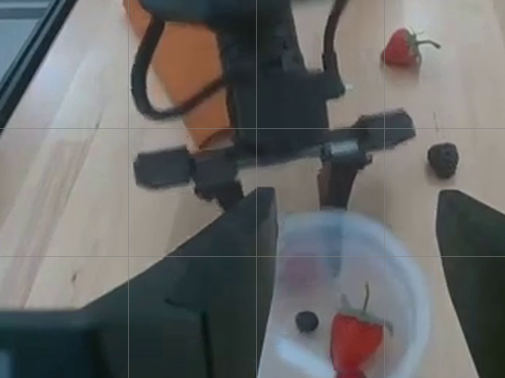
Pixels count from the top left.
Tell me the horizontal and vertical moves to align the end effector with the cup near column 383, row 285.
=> 0.031 meters to the right, 0.121 meters down
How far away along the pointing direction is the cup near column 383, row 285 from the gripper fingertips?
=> 0.142 meters
